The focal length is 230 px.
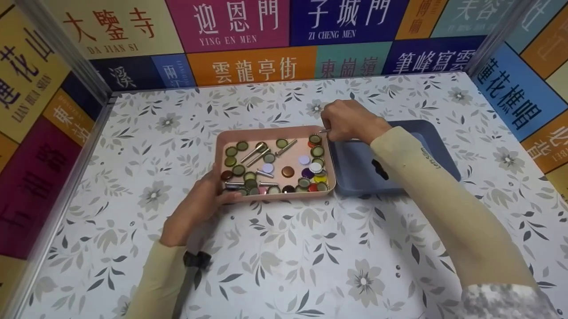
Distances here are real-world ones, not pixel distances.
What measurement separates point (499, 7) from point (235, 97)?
29.86 inches

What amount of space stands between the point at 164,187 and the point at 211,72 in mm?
401

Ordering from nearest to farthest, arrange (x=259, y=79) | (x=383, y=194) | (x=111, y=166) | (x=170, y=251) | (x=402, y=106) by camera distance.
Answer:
1. (x=170, y=251)
2. (x=383, y=194)
3. (x=111, y=166)
4. (x=402, y=106)
5. (x=259, y=79)

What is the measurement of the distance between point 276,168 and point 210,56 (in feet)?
1.351

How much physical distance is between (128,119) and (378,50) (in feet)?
2.530

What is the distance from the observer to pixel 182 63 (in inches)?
28.00

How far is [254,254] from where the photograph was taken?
46.1 centimetres

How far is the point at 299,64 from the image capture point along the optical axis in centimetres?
74.0

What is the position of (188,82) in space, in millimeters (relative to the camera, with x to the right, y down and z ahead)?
(-293, -264, 761)

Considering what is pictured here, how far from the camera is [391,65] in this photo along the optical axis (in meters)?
0.760

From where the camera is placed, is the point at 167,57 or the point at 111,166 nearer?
the point at 111,166

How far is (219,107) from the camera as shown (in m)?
0.684

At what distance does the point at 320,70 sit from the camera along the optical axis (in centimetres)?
75.3

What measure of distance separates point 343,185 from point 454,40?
59.3 centimetres

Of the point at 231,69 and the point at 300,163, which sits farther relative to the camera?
the point at 231,69

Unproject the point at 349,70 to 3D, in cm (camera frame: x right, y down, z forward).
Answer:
(23.3, -30.3, 76.4)

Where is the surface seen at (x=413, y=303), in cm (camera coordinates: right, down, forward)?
(23.8, 24.7, 41.2)

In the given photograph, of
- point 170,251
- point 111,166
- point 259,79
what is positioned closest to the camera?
point 170,251

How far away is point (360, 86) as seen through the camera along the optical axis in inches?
28.23

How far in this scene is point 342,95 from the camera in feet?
2.290

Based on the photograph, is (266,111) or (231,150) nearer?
(231,150)

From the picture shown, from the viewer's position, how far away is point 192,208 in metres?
0.408

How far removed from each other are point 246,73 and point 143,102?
12.85 inches
